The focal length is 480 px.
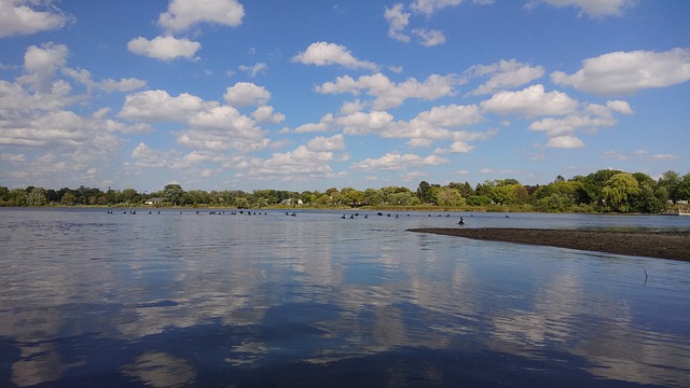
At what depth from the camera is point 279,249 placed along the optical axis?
3803cm

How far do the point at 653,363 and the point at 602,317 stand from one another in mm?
4806

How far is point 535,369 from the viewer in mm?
10422

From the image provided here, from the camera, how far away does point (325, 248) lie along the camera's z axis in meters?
39.2

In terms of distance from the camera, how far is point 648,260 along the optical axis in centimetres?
3281

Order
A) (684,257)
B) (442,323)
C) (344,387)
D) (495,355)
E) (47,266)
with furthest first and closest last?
(684,257), (47,266), (442,323), (495,355), (344,387)

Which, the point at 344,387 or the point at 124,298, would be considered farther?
the point at 124,298

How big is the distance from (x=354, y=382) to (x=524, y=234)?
2001 inches

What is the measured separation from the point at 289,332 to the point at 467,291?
31.4 feet

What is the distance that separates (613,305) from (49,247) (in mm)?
38415

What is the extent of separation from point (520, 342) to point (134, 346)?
9.82 metres

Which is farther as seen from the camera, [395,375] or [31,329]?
[31,329]

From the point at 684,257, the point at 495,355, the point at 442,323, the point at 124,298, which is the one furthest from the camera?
the point at 684,257

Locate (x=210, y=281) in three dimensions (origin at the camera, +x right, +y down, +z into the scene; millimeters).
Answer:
(-6092, 3988, 21641)

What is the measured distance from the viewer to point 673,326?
1467 cm

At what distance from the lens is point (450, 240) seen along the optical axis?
48812 mm

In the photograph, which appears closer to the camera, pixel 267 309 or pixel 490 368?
pixel 490 368

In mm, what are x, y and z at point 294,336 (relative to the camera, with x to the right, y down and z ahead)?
(-1335, 3803, 12695)

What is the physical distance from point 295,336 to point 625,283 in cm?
1757

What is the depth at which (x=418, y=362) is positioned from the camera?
10.7 m

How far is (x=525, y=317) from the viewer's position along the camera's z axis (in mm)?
15430

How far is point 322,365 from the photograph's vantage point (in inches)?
406

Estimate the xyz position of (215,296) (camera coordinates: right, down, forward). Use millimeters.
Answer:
(-4934, 3910, 18109)
